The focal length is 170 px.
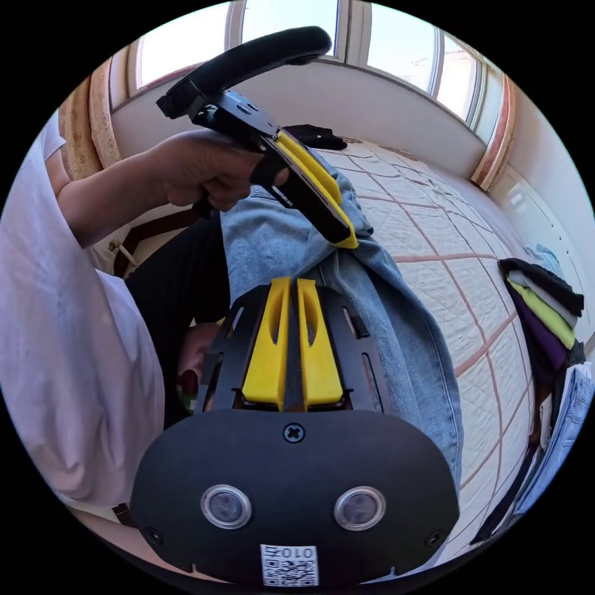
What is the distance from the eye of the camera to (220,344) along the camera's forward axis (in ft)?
0.257

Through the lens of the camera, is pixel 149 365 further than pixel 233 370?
Yes

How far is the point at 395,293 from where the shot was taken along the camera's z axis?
0.520ft

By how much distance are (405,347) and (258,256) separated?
0.177m

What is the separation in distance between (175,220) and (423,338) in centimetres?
135.9

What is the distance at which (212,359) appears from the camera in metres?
0.072

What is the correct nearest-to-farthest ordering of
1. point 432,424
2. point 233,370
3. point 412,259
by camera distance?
1. point 233,370
2. point 432,424
3. point 412,259

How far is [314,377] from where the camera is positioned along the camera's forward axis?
0.223ft

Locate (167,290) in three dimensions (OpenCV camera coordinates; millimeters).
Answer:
(-223, -25, 246)

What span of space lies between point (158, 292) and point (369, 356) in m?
0.315

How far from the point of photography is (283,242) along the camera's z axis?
18.8cm

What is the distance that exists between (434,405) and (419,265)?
0.590 feet

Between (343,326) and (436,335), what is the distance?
12.2 centimetres

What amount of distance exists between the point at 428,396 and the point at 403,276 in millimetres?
142

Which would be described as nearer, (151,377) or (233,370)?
(233,370)

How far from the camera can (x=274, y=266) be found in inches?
6.90

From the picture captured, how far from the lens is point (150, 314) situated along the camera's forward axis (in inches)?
8.62

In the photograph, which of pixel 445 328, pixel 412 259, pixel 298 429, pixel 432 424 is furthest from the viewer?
pixel 412 259

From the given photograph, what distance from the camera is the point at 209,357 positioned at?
72mm

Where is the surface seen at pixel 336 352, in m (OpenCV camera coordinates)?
(0.017, 0.021, 0.076)

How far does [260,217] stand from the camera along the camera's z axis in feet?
0.675

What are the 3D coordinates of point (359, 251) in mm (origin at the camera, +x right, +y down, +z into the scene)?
(60, -53, 159)
